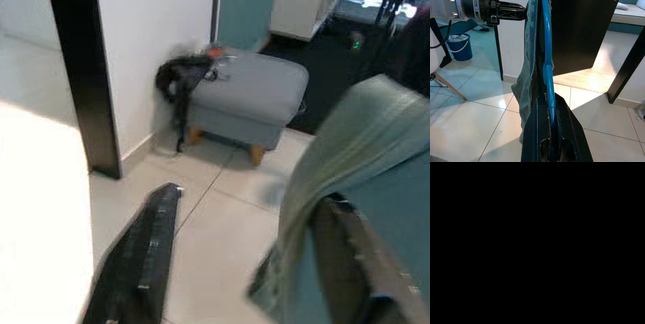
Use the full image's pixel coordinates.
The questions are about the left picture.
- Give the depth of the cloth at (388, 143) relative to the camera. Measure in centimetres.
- around 9.7 centimetres
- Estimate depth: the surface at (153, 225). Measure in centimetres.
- around 8.1 centimetres
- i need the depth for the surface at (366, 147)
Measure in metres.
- around 0.100 metres
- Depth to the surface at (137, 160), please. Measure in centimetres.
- around 129.4 centimetres
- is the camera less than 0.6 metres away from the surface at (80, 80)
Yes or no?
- no
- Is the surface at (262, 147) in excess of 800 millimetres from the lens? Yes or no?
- yes
